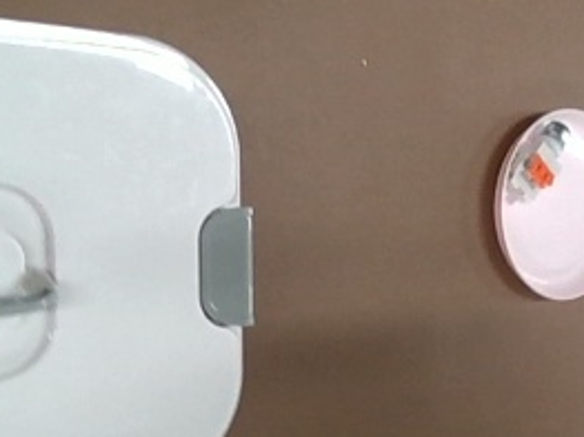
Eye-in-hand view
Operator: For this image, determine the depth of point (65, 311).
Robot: 16.9 in
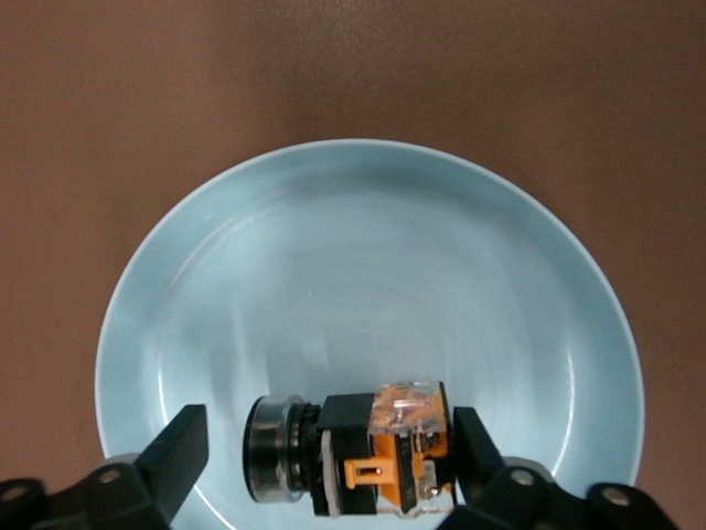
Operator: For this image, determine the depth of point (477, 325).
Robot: 5.9 in
